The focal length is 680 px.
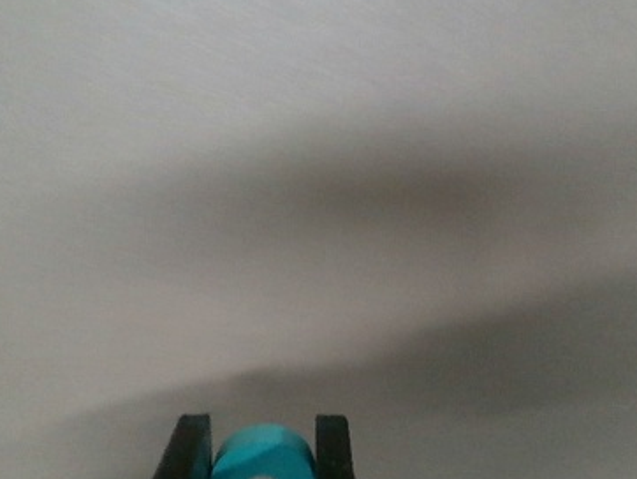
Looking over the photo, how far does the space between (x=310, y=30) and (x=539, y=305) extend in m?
0.10

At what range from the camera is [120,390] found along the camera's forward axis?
7.92 inches

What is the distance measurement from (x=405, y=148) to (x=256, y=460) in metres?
0.09

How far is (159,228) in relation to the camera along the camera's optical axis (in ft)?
0.62

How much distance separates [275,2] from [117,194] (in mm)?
68

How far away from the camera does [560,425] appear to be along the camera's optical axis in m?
0.20

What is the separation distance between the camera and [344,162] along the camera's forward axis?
0.18 m

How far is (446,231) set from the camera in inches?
7.30

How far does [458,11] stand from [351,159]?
4.7cm

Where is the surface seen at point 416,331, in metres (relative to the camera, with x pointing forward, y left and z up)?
(0.192, -0.027, -0.025)

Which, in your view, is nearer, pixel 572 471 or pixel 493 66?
pixel 493 66

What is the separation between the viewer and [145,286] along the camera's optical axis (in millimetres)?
193

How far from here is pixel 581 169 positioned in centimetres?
18.0

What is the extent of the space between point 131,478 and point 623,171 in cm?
16.5

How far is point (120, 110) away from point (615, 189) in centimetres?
13.4

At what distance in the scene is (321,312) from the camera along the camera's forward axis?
193mm

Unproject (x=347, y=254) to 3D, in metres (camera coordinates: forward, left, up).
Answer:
(0.188, -0.008, -0.004)

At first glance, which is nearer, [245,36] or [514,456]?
[245,36]

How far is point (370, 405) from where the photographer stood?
0.650ft

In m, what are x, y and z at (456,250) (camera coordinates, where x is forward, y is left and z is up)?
(0.186, -0.037, -0.003)
